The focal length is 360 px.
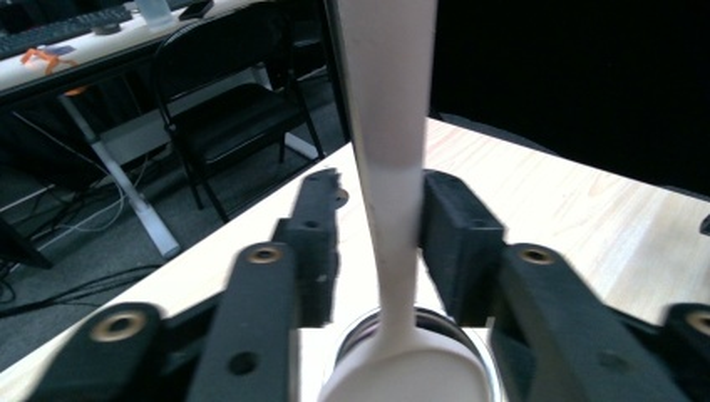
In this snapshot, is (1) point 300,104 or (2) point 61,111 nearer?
(1) point 300,104

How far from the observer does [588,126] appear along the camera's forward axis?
2.525ft

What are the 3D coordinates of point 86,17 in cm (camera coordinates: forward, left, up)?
(116.8, 87.2, 59.6)

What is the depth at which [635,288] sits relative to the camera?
34.1cm

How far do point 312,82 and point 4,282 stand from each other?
1805 mm

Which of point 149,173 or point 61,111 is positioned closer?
point 61,111

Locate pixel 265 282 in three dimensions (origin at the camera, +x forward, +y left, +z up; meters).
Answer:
(0.066, 0.016, -0.015)

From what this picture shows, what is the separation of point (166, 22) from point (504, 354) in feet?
4.167

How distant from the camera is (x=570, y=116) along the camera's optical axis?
2.587 ft

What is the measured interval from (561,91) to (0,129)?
205.0cm

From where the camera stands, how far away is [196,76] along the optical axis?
102.3 cm

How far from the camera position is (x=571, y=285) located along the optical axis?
0.065 meters

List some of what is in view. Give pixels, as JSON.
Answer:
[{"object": "spatula", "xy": [394, 168]}]

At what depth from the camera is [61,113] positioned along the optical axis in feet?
5.019

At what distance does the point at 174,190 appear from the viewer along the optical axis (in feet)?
5.618

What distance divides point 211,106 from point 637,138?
1229 mm

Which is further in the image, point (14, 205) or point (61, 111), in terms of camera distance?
point (14, 205)

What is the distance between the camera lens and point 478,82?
3.006 ft
